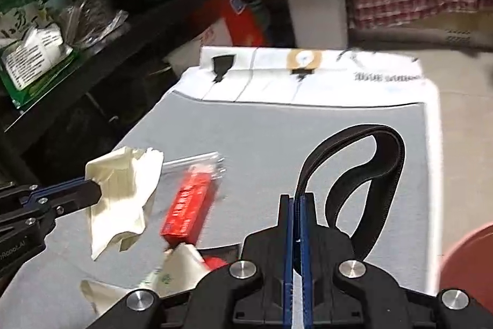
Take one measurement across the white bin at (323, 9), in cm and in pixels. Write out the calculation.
Actual span ~ 19.4 cm
Edges: (289, 9), (346, 9)
Apparent span = 346 - 289 = 57 px
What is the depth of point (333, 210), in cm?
14.1
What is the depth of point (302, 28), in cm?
109.4
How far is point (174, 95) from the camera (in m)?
0.57
